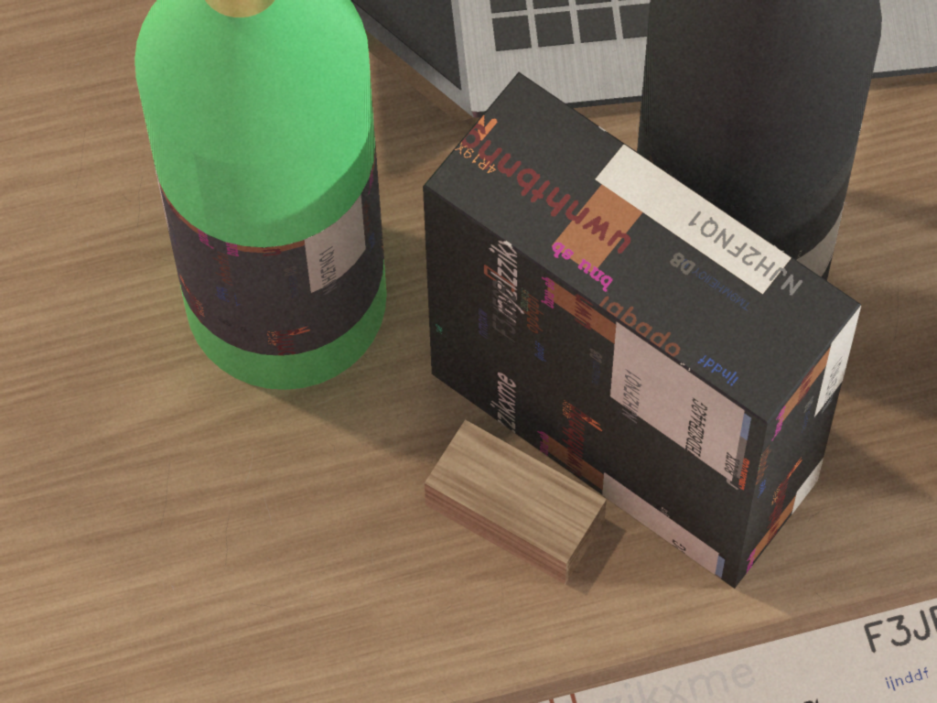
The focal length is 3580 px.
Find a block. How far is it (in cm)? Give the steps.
Pixel: (514, 502)
Opposite edges: (440, 459), (590, 544)
Size in the image = sqrt((590 - 440)**2 + (544 - 459)**2) = 172 px
Real size ~ 7.2 cm
Depth = focal length * real size / size in the image = 3580 * 7.2 / 172 = 149.9 cm
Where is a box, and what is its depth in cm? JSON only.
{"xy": [631, 328], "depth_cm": 134.1}
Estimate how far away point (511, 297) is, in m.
1.399
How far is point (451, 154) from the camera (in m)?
1.368
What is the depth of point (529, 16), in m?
1.597
